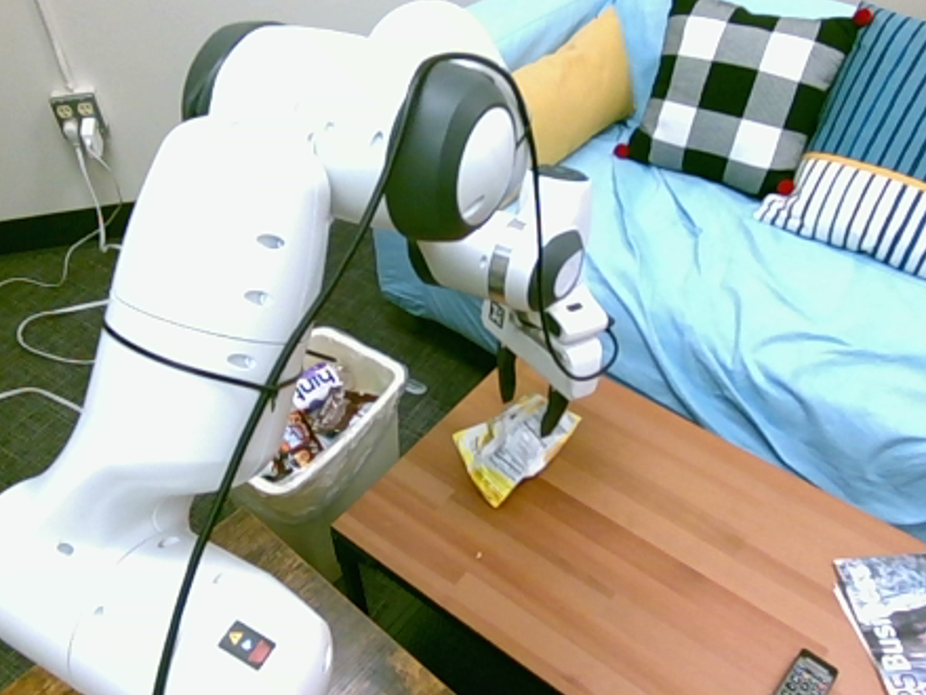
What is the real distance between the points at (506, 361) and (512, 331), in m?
0.061
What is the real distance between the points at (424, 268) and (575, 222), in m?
0.172
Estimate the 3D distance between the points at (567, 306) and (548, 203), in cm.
13.5
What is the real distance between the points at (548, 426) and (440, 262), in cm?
29.5
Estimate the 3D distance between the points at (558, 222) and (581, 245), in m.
0.037
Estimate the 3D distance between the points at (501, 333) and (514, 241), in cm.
24.5
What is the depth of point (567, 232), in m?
0.857
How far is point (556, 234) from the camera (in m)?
0.843
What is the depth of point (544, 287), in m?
0.839
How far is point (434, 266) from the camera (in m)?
0.875
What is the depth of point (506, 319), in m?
1.052
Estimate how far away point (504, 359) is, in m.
1.098
